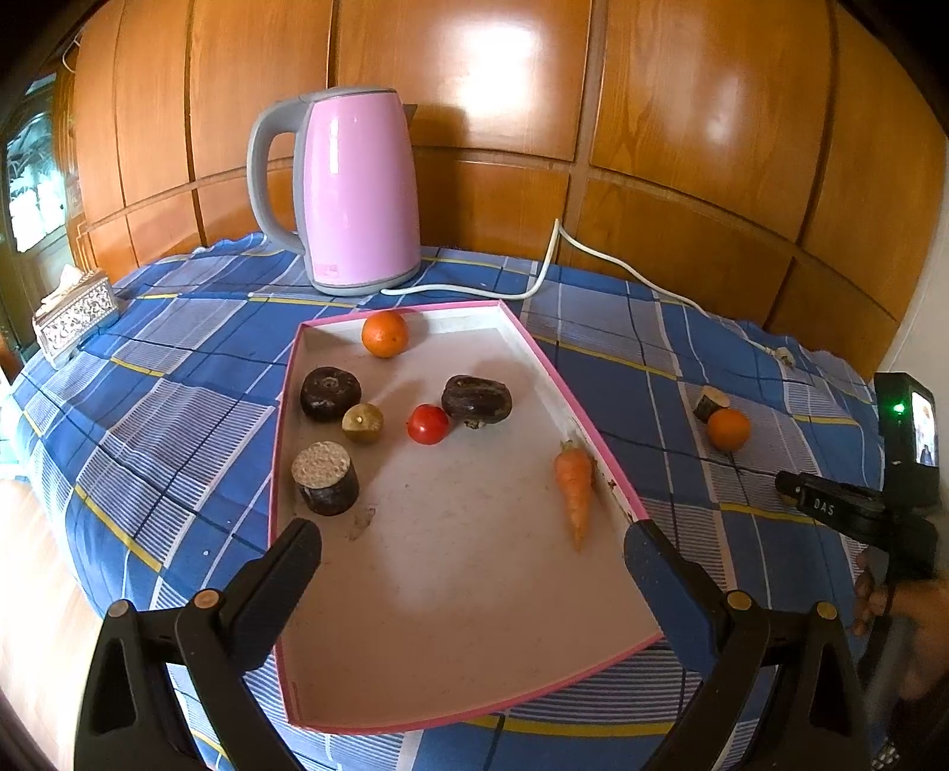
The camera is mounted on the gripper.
Is the small brown fruit at (362, 423) too wide for the fingers, given they open to 4 centimeters?
No.

Does the width of the tomato at (427, 423) exceed 4.2 centimeters?
No.

From the camera's point of view, does the pink-rimmed tray at (610, 474) need to move closer or farther to get to the pink kettle?
Farther.

Seen from the wrist camera, is moving the pink-rimmed tray at (610, 474) toward the pink kettle a move to the right or to the left?
Left.

The carrot stays put; if you carried the tomato at (427, 423) there, would you move it right or left across the image?
Right.

Looking at this image, is the pink-rimmed tray at (610, 474) placed to the right or the left of the small brown fruit at (362, 423)?
Right.

Compared to the pink kettle, which way vertically is the carrot in the image, down or up?
Down.

